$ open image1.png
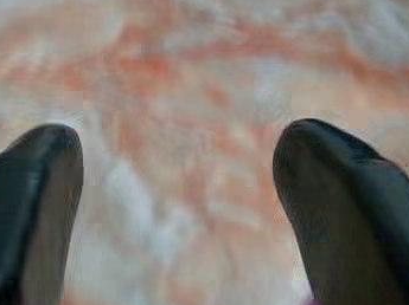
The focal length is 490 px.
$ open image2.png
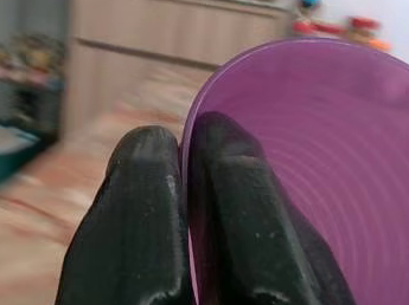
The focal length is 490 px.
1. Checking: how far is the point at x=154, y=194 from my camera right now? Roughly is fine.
7 cm
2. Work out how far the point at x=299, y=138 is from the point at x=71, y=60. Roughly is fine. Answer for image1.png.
29 cm
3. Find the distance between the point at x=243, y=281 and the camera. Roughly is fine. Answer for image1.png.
26 cm
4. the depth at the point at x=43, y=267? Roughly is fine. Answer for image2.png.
41 cm
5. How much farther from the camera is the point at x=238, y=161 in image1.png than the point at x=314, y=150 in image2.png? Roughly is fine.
19 cm
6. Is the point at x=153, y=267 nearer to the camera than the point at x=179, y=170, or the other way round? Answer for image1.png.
the point at x=153, y=267
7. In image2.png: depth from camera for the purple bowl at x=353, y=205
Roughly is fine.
14 cm
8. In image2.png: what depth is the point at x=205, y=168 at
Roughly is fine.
8 cm
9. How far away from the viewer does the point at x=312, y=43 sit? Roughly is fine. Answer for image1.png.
50 cm
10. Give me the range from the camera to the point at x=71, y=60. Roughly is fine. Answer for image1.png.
35 cm
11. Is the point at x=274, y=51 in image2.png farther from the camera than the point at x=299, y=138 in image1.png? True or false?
true
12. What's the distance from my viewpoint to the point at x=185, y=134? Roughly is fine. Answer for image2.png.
10 cm
